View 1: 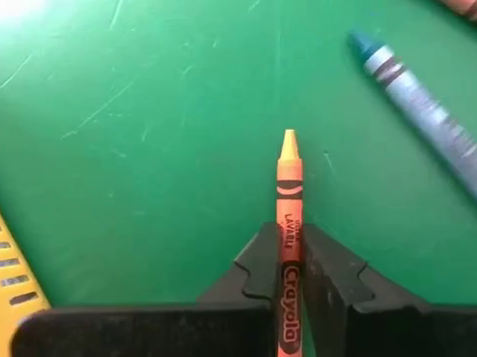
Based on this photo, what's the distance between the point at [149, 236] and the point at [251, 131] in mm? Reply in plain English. The straight-line distance between the point at [149, 236] and the point at [251, 131] is 53 millimeters.
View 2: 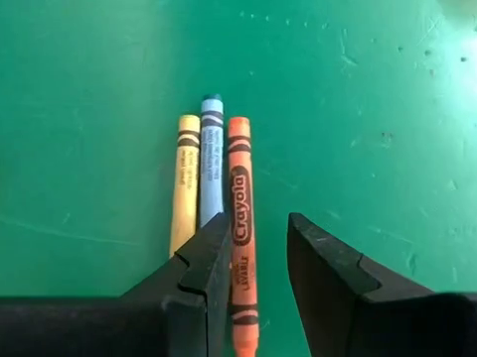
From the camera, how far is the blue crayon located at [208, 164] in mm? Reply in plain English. Looking through the camera, the blue crayon located at [208, 164] is about 119 millimeters away.
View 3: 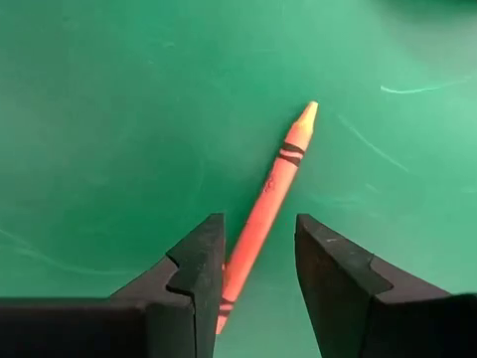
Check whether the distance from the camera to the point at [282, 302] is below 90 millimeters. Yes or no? No
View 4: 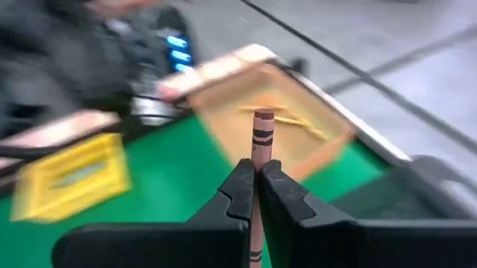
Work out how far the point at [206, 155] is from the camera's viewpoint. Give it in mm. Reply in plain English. The estimated depth of the point at [206, 155] from the camera is 465 millimeters.
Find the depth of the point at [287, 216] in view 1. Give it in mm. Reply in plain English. In camera coordinates, the point at [287, 216] in view 1 has a depth of 101 millimeters.
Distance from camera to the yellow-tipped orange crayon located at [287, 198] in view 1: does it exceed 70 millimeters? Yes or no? Yes
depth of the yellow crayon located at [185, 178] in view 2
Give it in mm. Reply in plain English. The scene depth at the yellow crayon located at [185, 178] in view 2 is 117 millimeters.
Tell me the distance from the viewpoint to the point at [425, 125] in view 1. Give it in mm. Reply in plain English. The point at [425, 125] in view 1 appears at a camera distance of 98 millimeters.
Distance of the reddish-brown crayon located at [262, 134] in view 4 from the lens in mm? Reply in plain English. From the lens, the reddish-brown crayon located at [262, 134] in view 4 is about 98 millimeters away.
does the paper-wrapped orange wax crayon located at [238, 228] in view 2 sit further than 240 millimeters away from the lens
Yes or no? No
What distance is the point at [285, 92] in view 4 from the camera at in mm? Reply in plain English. In camera coordinates, the point at [285, 92] in view 4 has a depth of 519 millimeters.
